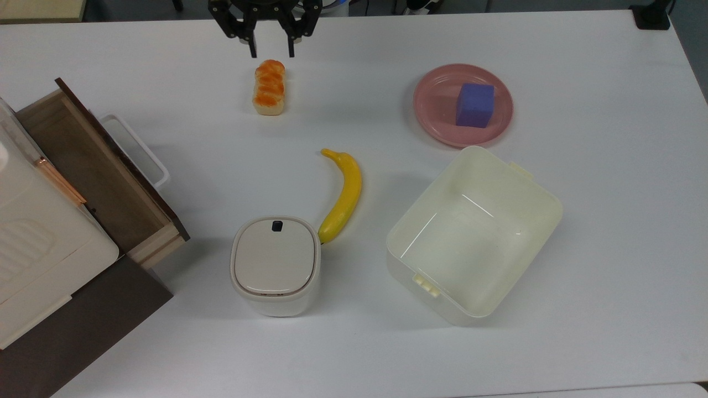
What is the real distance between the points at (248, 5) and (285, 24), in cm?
5.0
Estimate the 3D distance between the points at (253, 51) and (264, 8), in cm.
8.8
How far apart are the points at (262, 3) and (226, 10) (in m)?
0.070
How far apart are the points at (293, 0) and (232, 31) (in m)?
0.097
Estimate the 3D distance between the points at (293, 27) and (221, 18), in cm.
9.1
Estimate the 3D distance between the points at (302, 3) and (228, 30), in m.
0.103
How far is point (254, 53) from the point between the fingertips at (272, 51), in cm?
2.8
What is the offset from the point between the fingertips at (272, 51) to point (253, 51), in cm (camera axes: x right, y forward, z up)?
-2.3, -1.4, -0.4
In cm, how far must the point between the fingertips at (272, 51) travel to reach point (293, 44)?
3.8
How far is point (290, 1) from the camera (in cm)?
59.5
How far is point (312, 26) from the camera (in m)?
0.635
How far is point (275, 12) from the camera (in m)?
0.598
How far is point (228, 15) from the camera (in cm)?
62.0
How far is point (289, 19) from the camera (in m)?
0.629
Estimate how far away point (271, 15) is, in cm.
61.3
